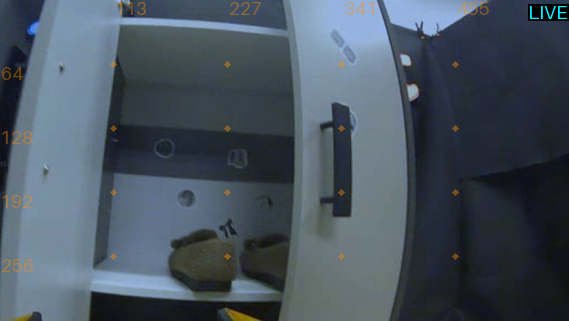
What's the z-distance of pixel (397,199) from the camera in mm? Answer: 551mm
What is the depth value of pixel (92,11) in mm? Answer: 301mm
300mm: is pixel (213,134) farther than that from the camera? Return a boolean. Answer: True
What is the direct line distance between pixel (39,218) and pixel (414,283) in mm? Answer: 1264mm
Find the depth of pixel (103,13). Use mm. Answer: 351mm
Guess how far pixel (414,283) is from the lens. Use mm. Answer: 1170mm
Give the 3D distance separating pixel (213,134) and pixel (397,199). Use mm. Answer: 408mm
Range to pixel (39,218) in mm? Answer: 196mm
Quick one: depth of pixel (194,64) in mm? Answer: 644mm
